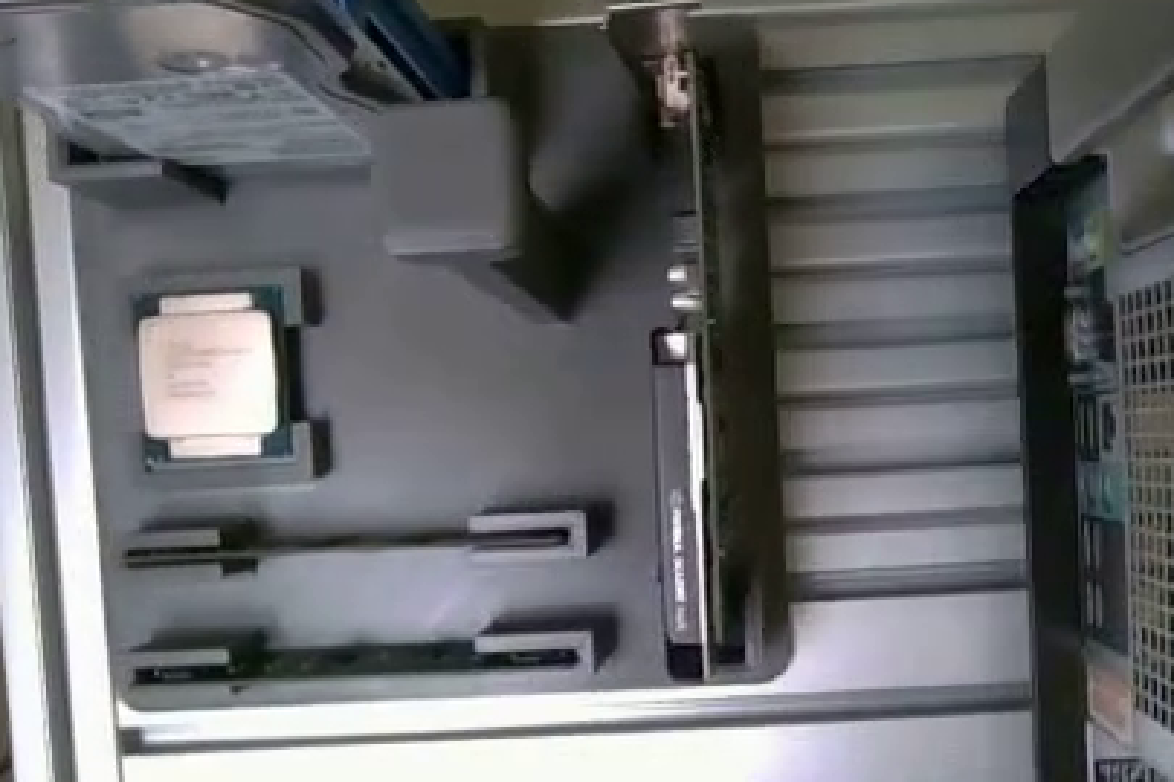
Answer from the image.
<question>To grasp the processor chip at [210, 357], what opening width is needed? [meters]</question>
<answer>0.044</answer>
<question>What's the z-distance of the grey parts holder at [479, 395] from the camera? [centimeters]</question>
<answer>35.4</answer>
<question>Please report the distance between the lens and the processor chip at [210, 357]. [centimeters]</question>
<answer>34.3</answer>
